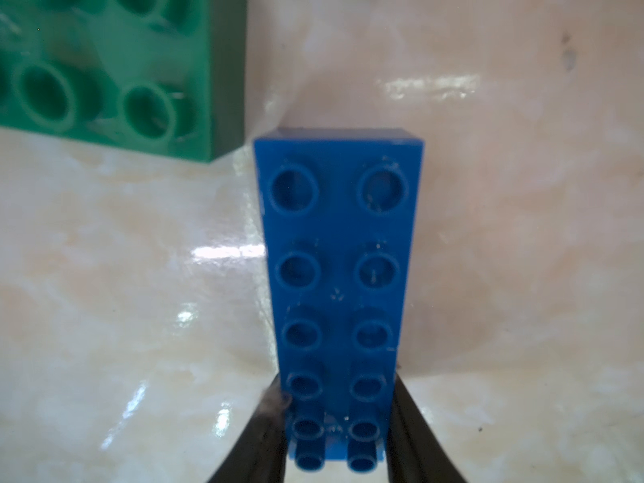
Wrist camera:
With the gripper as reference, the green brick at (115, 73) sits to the left.
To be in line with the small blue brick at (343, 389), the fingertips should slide 0.3 cm right.
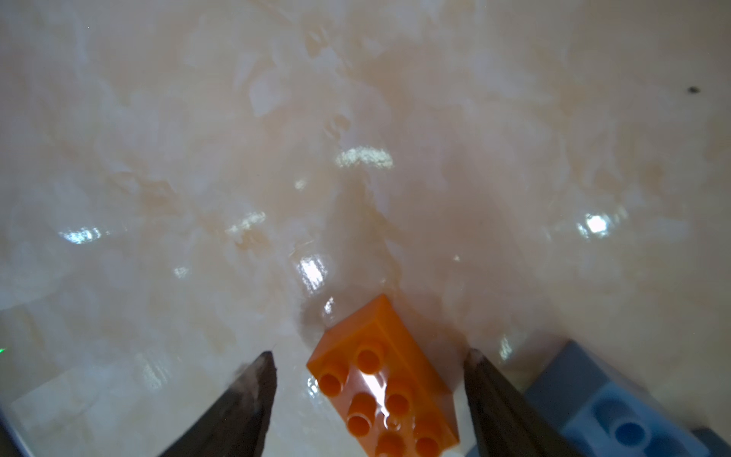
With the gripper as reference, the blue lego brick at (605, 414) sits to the right.
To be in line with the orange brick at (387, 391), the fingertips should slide 0.7 cm right.
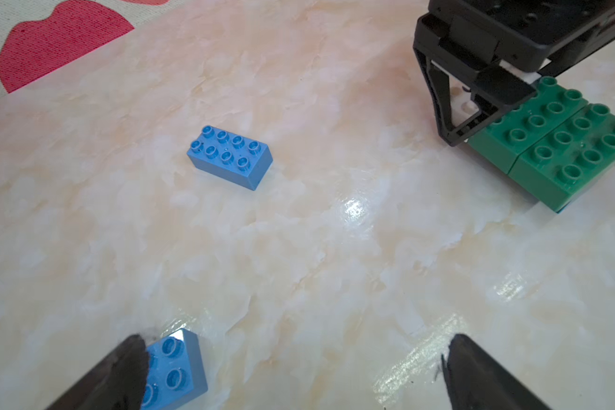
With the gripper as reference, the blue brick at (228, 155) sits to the left.
